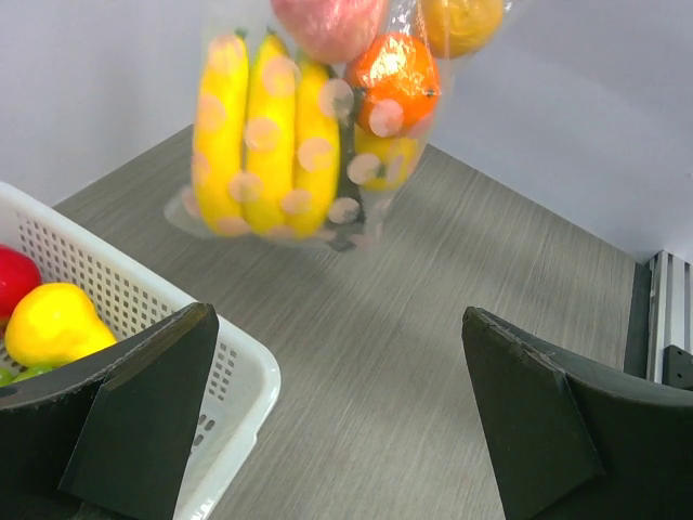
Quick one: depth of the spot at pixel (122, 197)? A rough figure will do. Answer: 53 centimetres
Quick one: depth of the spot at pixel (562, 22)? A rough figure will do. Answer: 59 centimetres
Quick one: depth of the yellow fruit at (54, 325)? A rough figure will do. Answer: 35 centimetres
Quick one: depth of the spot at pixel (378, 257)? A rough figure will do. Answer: 57 centimetres
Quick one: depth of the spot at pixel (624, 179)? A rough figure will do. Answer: 68 centimetres
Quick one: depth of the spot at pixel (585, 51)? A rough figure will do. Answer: 60 centimetres
